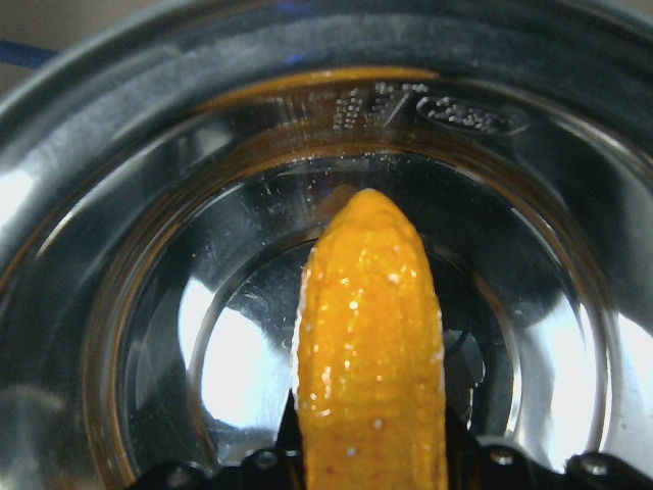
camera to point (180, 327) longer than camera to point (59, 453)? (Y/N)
Y
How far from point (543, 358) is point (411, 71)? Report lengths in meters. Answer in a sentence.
They're about 0.13 m apart.
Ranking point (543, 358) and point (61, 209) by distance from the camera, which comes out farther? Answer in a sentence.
That would be point (543, 358).
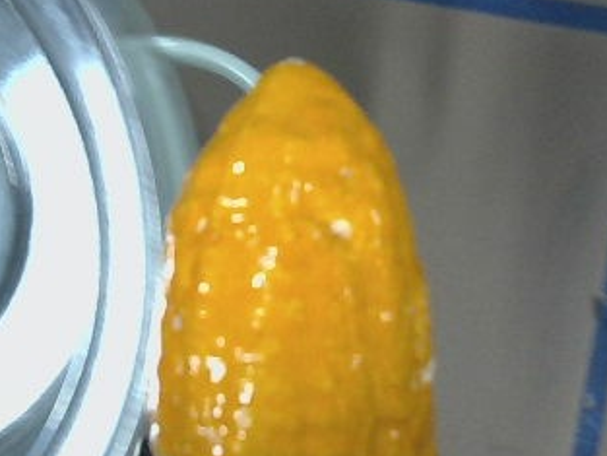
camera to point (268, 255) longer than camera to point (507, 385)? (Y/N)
N
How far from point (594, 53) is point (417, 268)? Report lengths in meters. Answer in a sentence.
They're about 0.25 m apart.
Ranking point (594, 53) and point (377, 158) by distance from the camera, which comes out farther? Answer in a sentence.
That would be point (594, 53).
